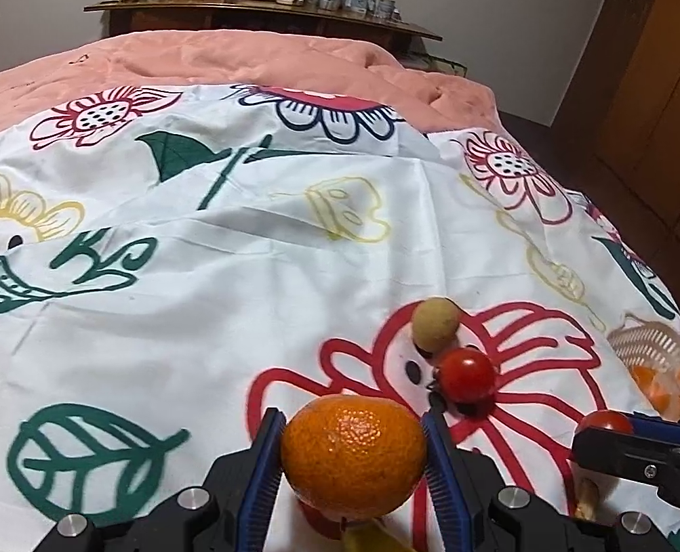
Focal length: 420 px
Q1. What's the range from the camera to point x=595, y=70?
(1) 1294 mm (2) 2548 mm (3) 657 mm
A1. (2) 2548 mm

Q2. the depth at the mandarin at x=353, y=455?
(1) 94 mm (2) 151 mm (3) 241 mm (4) 59 mm
A2. (1) 94 mm

Q3. Next, the distance between point x=531, y=469 and the mandarin at x=353, y=455.
(1) 236 mm (2) 118 mm (3) 59 mm
A3. (2) 118 mm

